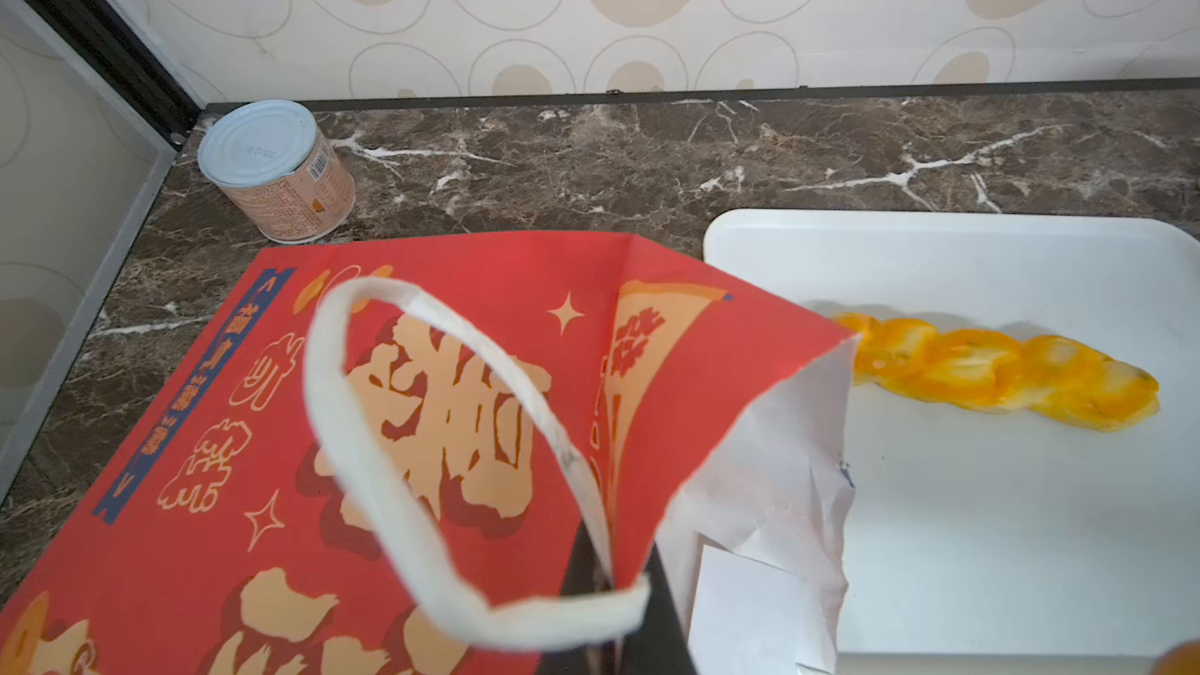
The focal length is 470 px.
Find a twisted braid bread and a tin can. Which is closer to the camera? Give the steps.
Twisted braid bread: at (970, 368), depth ~ 28.4 cm
Tin can: at (268, 157), depth ~ 31.6 cm
Compare the depths: 28.4 < 31.6
Answer: twisted braid bread
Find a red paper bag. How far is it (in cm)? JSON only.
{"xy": [212, 578], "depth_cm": 14.1}
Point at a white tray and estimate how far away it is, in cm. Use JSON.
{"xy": [1049, 549], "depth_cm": 26.4}
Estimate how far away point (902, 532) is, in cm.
26.6
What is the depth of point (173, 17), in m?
0.389
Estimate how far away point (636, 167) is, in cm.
39.9
